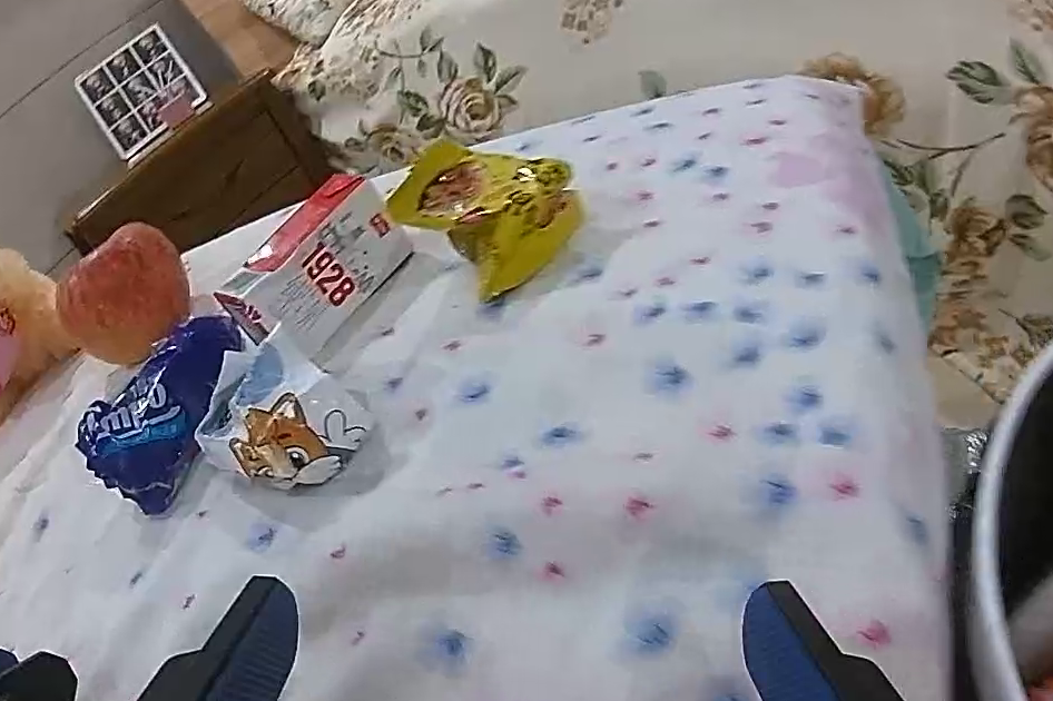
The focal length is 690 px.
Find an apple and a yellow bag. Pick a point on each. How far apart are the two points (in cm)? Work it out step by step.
Apple: pixel (124, 296), depth ≈ 36.1 cm
Yellow bag: pixel (493, 206), depth ≈ 25.2 cm
Difference in the image plane ≈ 22.7 cm
Depth difference = 36.1 − 25.2 = 10.9 cm
Straight-line distance = √(difference in the image plane² + depth difference²) = √(22.7² + 10.9²) = 25.2 cm
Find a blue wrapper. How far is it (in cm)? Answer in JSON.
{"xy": [141, 427], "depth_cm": 25.6}
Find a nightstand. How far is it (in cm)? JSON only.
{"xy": [214, 177], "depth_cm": 125.9}
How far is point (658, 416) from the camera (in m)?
0.193
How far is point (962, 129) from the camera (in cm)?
54.6
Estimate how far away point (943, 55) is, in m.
0.526
